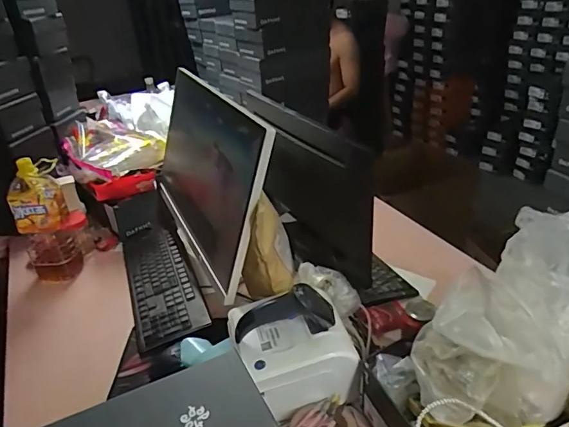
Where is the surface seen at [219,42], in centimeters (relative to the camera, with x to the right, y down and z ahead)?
(-25.6, -67.5, 179.7)

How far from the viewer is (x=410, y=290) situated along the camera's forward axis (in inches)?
38.45

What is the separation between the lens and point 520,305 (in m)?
0.585

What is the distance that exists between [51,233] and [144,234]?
234mm

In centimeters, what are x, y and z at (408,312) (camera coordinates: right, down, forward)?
(21.8, 17.4, 80.0)

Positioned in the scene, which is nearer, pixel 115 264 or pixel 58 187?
pixel 58 187

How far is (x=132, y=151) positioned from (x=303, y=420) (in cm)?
89.6

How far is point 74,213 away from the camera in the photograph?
1143 millimetres

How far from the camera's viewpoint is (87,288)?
1082 mm

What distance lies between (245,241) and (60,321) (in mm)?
495

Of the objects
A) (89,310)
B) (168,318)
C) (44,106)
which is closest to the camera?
(168,318)

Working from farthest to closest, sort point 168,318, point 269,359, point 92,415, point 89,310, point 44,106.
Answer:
1. point 44,106
2. point 89,310
3. point 168,318
4. point 269,359
5. point 92,415

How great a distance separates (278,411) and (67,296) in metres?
0.603

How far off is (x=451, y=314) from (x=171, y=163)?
967mm

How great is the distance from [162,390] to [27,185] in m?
0.628

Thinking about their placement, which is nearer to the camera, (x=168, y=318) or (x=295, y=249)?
(x=168, y=318)

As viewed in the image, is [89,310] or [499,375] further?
[89,310]

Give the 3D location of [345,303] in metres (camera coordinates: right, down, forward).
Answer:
(0.120, 0.177, 0.894)

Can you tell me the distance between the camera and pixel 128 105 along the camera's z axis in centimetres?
169.4

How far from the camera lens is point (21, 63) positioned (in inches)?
41.33

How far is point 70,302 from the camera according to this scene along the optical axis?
40.98 inches

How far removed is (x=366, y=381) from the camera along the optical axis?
0.706 meters

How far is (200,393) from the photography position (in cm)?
56.5
